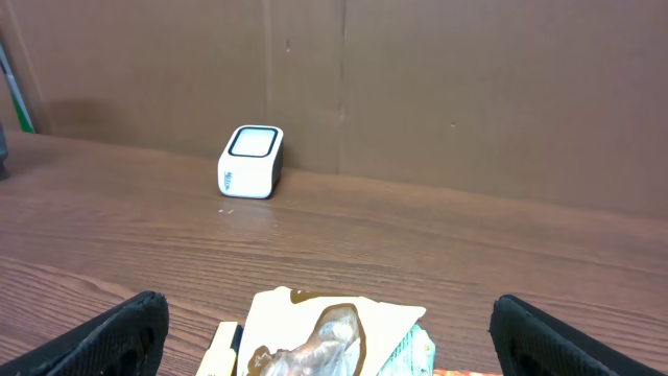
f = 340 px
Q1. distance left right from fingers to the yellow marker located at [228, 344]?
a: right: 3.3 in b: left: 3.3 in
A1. b

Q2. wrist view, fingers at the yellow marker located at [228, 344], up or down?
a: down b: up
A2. a

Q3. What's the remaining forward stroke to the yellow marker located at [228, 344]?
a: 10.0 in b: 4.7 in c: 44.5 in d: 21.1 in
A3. b

